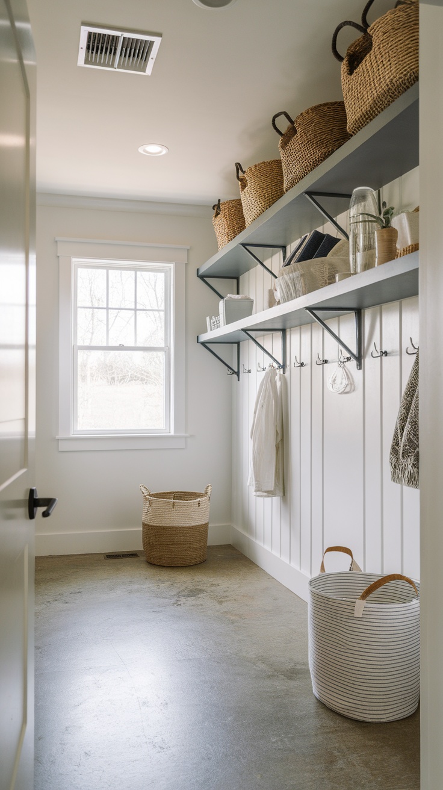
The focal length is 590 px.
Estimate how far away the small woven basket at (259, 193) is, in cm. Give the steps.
Edges: (249, 166), (249, 225)
Real size ≈ 29.8 cm
Size in pixels = 225 − 166 = 59 px
Distance from the camera = focal length × real size ÷ size in pixels = 590 × 29.8 ÷ 59 = 298.0 cm
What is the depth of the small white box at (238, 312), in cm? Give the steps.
Edges: (219, 309), (252, 309)
Real size ≈ 21.6 cm
Size in pixels = 252 − 219 = 33 px
Distance from the camera = focal length × real size ÷ size in pixels = 590 × 21.6 ÷ 33 = 386.2 cm
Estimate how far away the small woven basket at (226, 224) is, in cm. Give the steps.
Edges: (218, 199), (227, 244)
Real size ≈ 27.9 cm
Size in pixels = √((227 − 218)² + (244 − 199)²) = 46 px
Distance from the camera = focal length × real size ÷ size in pixels = 590 × 27.9 ÷ 46 = 357.8 cm
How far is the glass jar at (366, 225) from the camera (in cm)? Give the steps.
Edges: (363, 187), (363, 271)
Real size ≈ 30.7 cm
Size in pixels = 271 − 187 = 84 px
Distance from the camera = focal length × real size ÷ size in pixels = 590 × 30.7 ÷ 84 = 215.6 cm
